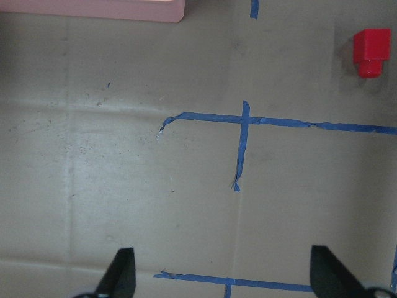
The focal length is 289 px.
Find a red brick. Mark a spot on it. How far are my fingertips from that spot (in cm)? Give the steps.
Where the fingertips would meet: pixel (220, 253), depth ≈ 16.0 cm
Red brick: pixel (371, 50), depth ≈ 35.1 cm
Ahead = object depth − fingertip depth = 35.1 − 16.0 = 19.1 cm
Right of the fingertips ≈ 19.8 cm
Down from the fingertips ≈ -17.9 cm
Straight-line distance = √(ahead² + right² + down²) = √(19.1² + 19.8² + (-17.9)²) = 32.8 cm
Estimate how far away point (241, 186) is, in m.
0.414
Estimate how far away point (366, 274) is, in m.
0.422
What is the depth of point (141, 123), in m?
0.409
